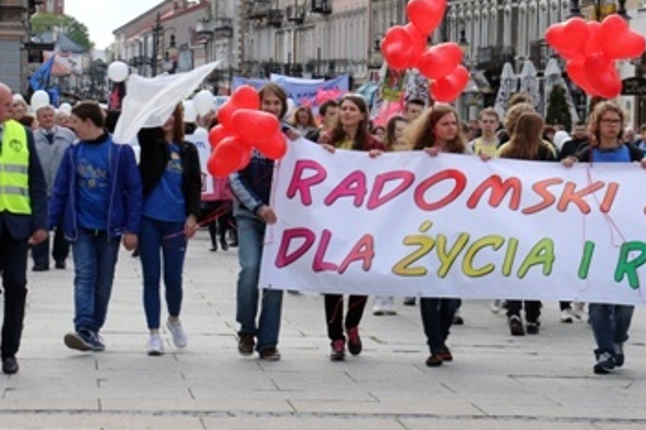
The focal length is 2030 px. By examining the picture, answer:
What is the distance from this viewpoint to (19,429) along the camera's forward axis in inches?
398

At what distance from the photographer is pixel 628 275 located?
13.4 m

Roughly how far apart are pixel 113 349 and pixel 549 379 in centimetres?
299

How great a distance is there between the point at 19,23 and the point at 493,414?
4958 cm

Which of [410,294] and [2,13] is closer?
[410,294]

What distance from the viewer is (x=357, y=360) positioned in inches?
531

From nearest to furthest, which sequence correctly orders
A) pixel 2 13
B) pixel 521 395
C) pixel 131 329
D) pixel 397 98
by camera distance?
pixel 521 395 < pixel 131 329 < pixel 397 98 < pixel 2 13

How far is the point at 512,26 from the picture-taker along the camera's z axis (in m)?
66.5

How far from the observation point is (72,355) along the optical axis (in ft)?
43.7

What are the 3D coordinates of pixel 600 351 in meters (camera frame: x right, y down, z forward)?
(1.78, 0.88, 13.03)

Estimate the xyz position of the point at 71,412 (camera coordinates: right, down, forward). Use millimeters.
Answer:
(-1317, 1032, 10717)

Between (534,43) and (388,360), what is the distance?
49.3 metres

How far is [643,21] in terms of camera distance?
52796 mm

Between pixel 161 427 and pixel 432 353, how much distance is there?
11.2 ft

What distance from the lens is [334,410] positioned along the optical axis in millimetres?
11063

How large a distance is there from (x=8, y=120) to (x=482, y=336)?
4.49 meters

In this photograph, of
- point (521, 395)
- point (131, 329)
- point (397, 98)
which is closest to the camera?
point (521, 395)

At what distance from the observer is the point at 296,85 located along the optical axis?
1651 inches

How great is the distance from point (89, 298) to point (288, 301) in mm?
5178

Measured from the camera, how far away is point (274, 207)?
13.5 meters

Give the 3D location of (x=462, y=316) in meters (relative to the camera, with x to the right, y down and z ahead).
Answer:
(1.16, 0.85, 16.95)

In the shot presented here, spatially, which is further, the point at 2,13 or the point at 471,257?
the point at 2,13
